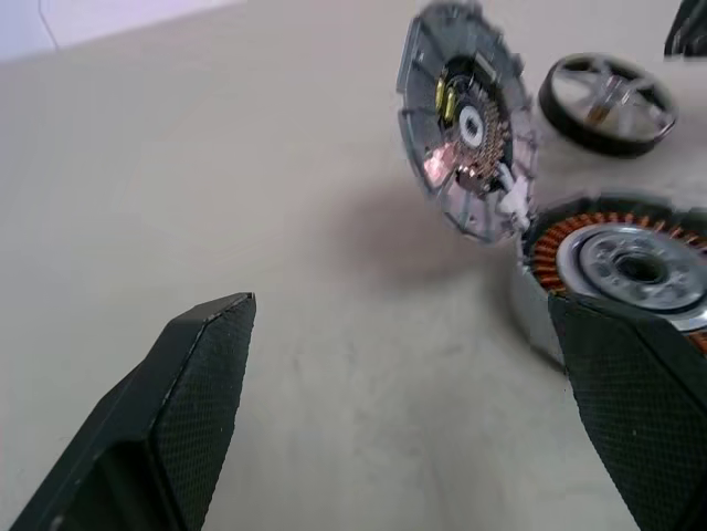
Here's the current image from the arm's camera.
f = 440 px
Input: Identify the one closer to the camera: the point at [614, 314] or the point at [645, 190].
Output: point at [614, 314]
Input: In this picture, how far from the camera is the point at [454, 386]? Answer in centimetres.
Output: 13.9
Input: Camera distance of the point at [587, 261]? Answer in centimetres.
Output: 14.9
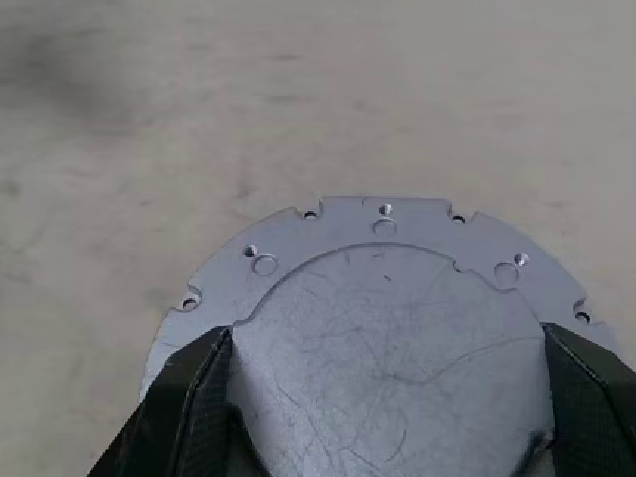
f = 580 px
Input: Identify the one closer to the camera: the point at [174, 384] or the point at [70, 439].
Output: point at [174, 384]
Input: In this picture, how far from the camera is the point at [245, 359]? Answer in centimetres.
Output: 10.0
Input: Camera distance of the point at [75, 185]? Answer in centimetres.
Output: 16.9
